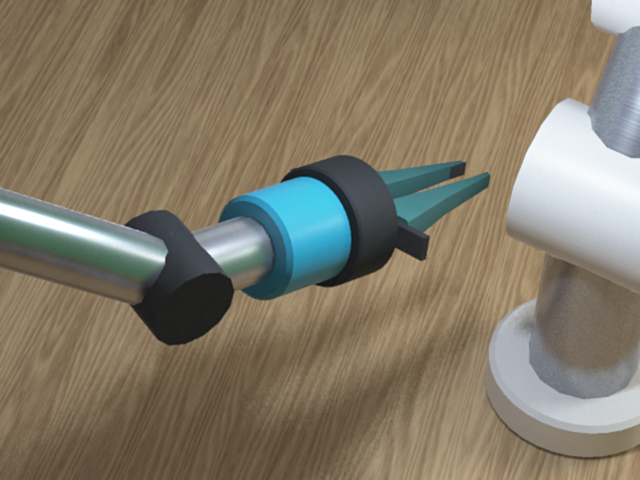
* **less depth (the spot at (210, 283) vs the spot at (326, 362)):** spot at (210, 283)
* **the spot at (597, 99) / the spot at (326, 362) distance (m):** 0.31
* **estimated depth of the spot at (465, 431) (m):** 1.63
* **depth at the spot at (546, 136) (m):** 1.49
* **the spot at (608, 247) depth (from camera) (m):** 1.48
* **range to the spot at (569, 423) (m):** 1.60
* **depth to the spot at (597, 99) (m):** 1.50
